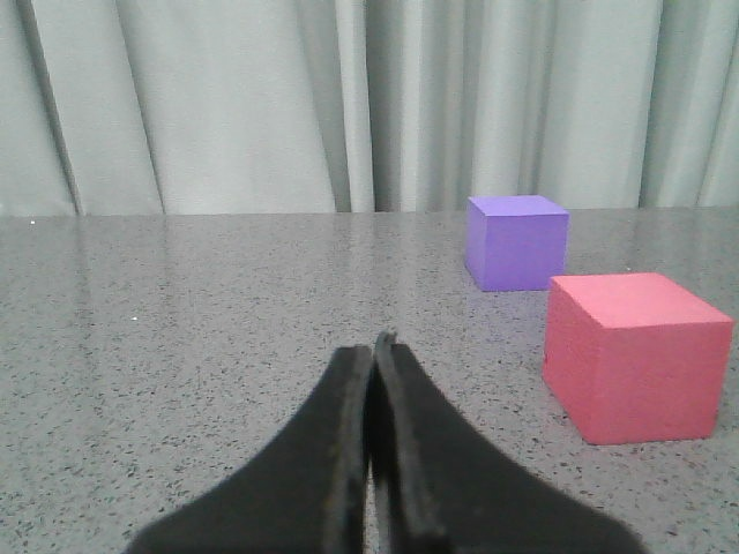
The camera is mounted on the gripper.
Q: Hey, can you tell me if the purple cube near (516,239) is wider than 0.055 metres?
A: yes
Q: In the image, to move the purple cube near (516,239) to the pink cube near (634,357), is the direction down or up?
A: down
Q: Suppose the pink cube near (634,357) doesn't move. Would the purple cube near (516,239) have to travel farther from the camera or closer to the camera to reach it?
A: closer
